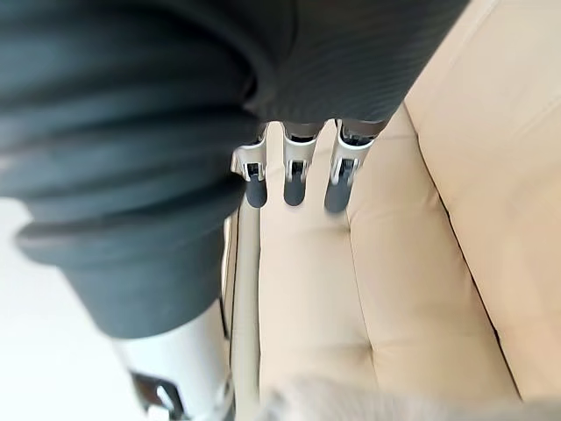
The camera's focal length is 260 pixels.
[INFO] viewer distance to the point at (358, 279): 46.2 cm
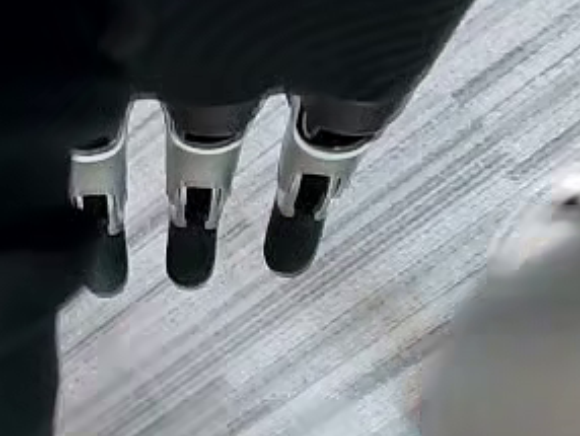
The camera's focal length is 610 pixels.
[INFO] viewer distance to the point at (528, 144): 66.1 cm
